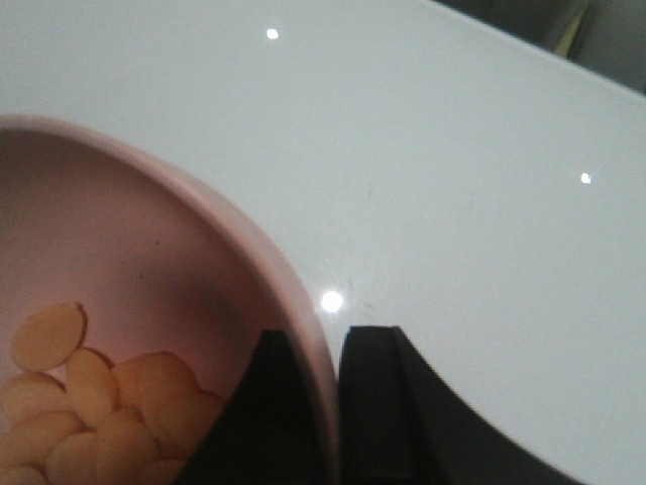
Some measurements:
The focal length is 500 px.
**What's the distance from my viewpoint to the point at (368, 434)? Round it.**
I'd say 8 centimeters.

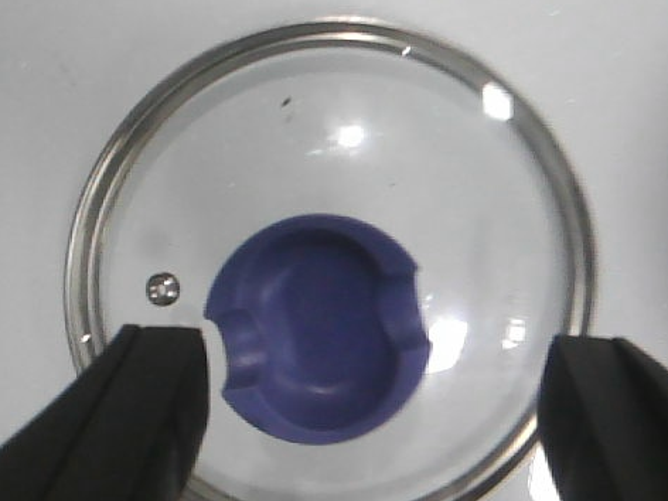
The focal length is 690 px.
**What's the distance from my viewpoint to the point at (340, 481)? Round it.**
I'd say 24 centimeters.

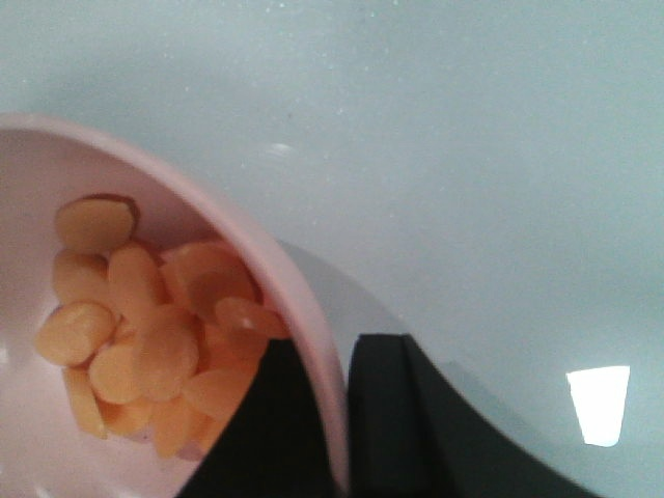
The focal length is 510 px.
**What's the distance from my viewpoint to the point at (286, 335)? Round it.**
I'd say 14 centimeters.

